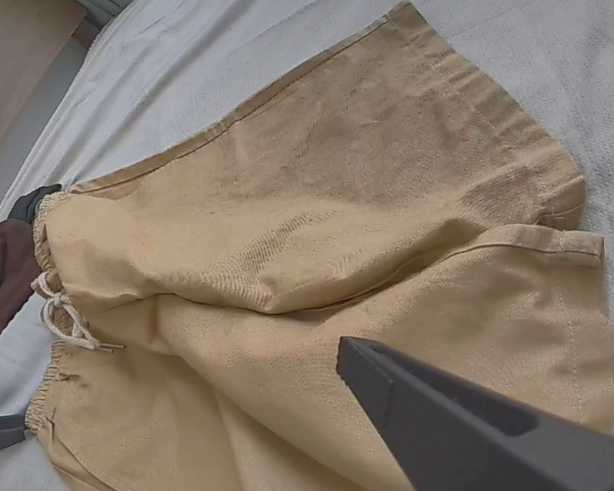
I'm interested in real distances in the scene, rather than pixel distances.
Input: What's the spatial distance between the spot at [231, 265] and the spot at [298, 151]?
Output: That's roughly 0.123 metres.
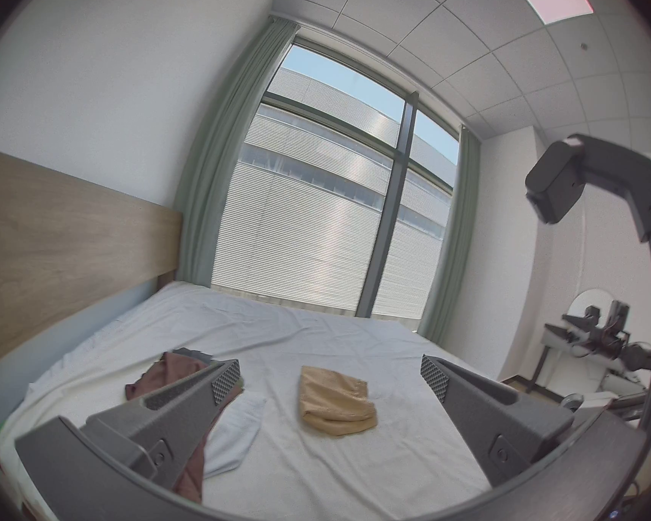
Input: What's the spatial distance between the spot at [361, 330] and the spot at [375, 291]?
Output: That's roughly 0.512 metres.
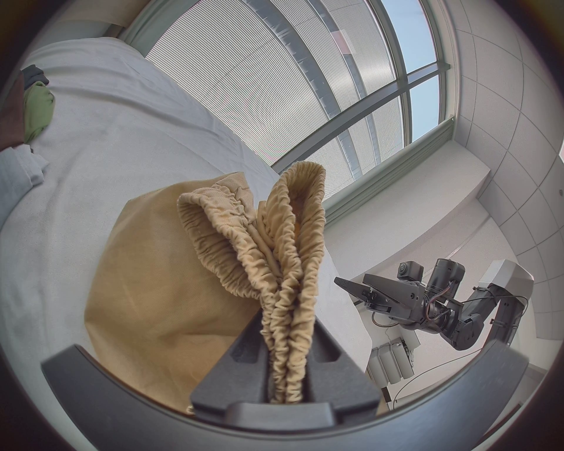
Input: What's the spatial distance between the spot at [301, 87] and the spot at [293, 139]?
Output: That's roughly 0.449 metres.
